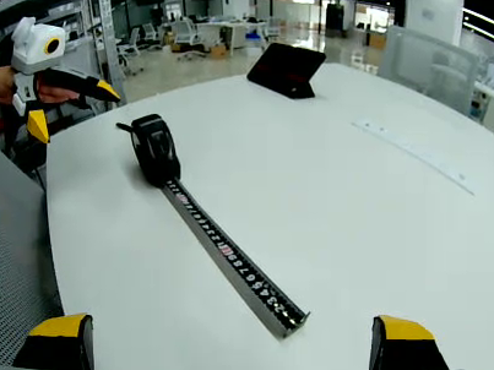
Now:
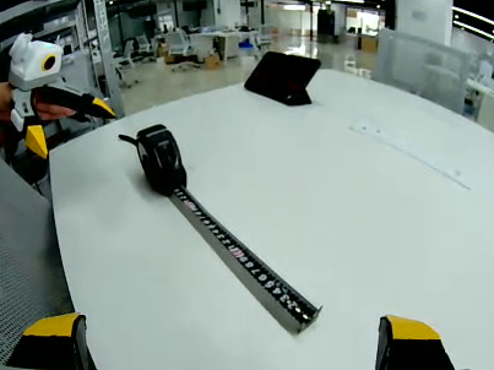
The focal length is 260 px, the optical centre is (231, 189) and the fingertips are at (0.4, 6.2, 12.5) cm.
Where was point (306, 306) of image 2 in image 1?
[294, 310]
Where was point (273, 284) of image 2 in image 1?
[261, 286]
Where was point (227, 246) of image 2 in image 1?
[216, 243]
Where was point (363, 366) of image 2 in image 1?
[356, 368]
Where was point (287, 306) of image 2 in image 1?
[274, 310]
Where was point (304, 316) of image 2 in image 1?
[291, 321]
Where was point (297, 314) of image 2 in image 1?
[284, 318]
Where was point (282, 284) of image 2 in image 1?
[270, 286]
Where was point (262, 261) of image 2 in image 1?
[251, 260]
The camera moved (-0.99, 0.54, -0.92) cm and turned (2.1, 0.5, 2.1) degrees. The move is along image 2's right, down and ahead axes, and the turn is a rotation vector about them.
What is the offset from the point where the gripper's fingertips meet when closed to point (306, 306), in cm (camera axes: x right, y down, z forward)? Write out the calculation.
In image 1: (294, 310)
Lens distortion: noticeable, but triangulation still works here
Without the rotation = (294, 310) rotated by (-2.1, -0.5, -2.1) degrees = (297, 319)
Disparity in y = 319 - 306 = 13 px
Pixels from centre = 319 - 189 = 130 px
Depth = (focal length * move down - pixels from centre * move ahead) / disparity = (260 * 0.54 - 130 * (-0.92)) / 13 = (140.4 - (-119.6)) / 13 = 260 / 13 = 20.0 cm
Right of the camera: about 6.4 cm
Down from the camera: about 10.0 cm
Offset = (right, down, depth) - fingertips = (6.4, 10.0, 20.0) - (0.4, 6.2, 12.5) = (6.0, 3.8, 7.5) cm
Between the fingers? no
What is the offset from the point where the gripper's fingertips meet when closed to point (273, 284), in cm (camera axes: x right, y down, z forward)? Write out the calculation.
In image 1: (261, 286)
Lens distortion: too large to triangulate
Depth by eye: about 22.3 cm
Right of the camera: about 3.8 cm
Down from the camera: about 8.7 cm
Offset = (right, down, depth) - fingertips = (3.8, 8.7, 22.3) - (0.4, 6.2, 12.5) = (3.4, 2.5, 9.8) cm
Between the fingers? no
